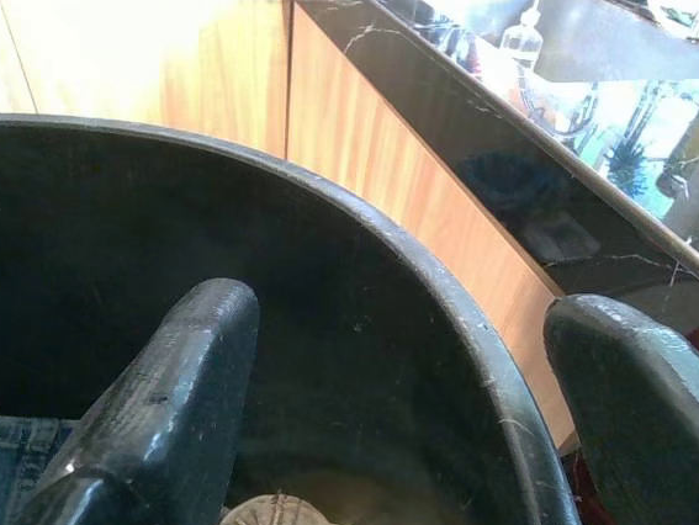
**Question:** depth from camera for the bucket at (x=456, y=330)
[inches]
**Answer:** 5.4 inches

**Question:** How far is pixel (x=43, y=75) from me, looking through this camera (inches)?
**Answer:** 39.0 inches

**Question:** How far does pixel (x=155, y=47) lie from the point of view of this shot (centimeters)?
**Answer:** 103.8 centimeters

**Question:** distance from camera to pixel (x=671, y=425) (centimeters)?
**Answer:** 6.5 centimeters

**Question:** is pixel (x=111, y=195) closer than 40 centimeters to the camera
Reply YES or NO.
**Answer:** YES

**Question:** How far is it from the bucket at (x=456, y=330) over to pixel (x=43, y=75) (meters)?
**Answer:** 1.132 meters

